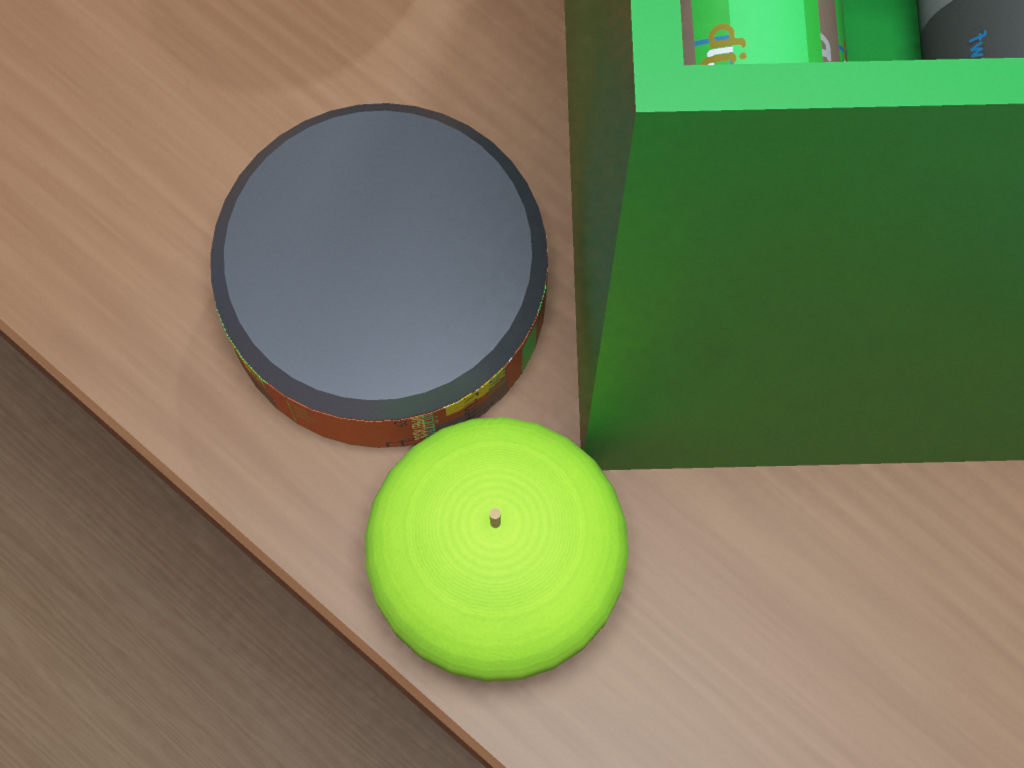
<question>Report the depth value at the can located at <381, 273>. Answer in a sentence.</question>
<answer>In this image, the depth of the can located at <381, 273> is roughly 454 millimeters.</answer>
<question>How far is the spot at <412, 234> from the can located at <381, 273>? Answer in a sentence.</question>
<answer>As the crow flies, the spot at <412, 234> to the can located at <381, 273> is 13 millimeters.</answer>
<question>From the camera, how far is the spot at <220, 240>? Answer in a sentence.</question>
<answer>The spot at <220, 240> sits 459 millimeters from the camera.</answer>
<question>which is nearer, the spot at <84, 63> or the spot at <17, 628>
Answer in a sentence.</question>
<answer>Depth-wise, of the spot at <84, 63> and the spot at <17, 628>, the nearer is the spot at <84, 63>.</answer>
